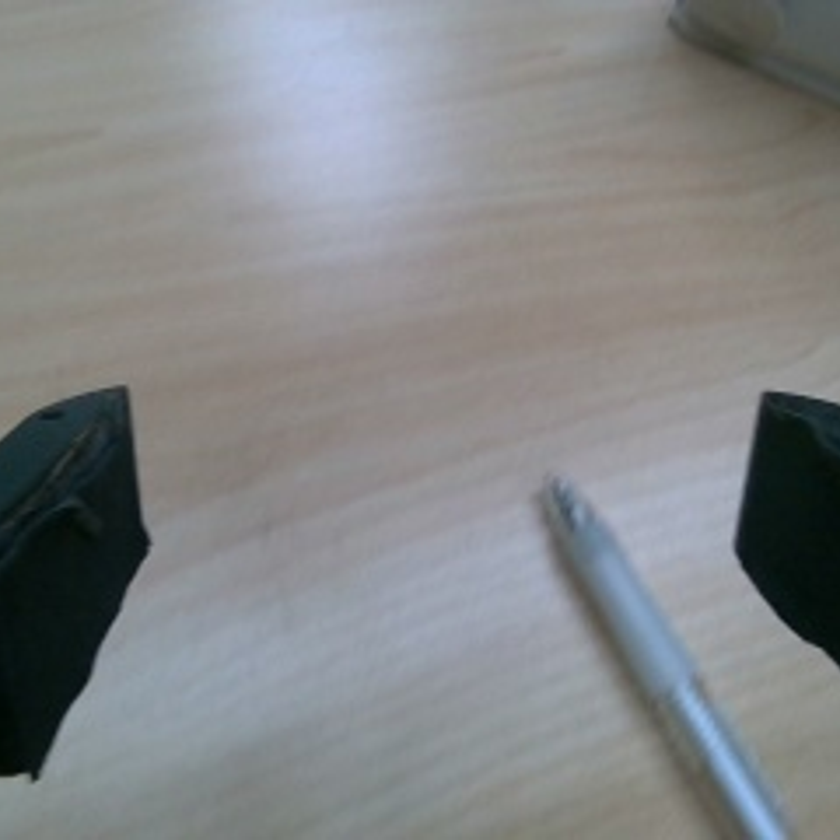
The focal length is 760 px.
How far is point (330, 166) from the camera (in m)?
0.246
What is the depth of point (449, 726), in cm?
15.7
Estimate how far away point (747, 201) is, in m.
0.244
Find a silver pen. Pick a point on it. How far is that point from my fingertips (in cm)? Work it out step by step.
Where the fingertips would meet: pixel (433, 463), depth: about 11.2 cm
Silver pen: pixel (652, 666), depth: about 16.0 cm
Ahead = object depth - fingertip depth = 16.0 - 11.2 = 4.8 cm
Right of the fingertips: about 5.1 cm
Down from the fingertips: about 4.6 cm
Straight-line distance = sqrt(ahead^2 + right^2 + down^2) = sqrt(4.8^2 + 5.1^2 + 4.6^2) = 8.4 cm
